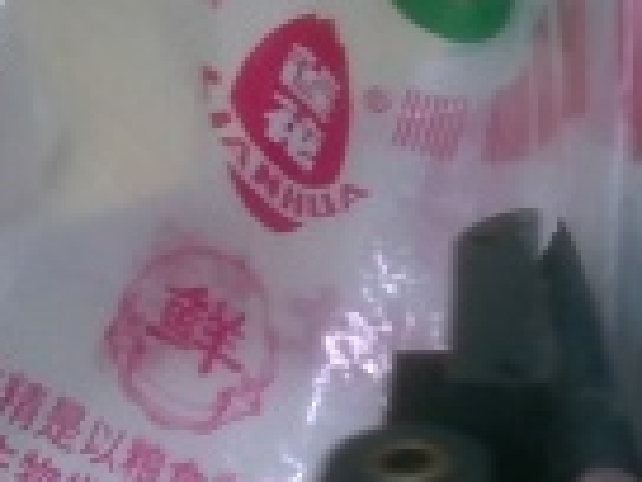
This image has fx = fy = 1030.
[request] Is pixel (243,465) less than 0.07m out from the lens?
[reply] No.
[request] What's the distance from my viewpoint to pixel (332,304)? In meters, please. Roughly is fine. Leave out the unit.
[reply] 0.16
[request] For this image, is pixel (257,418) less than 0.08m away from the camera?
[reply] No.
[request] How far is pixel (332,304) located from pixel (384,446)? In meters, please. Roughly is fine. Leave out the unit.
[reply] 0.09
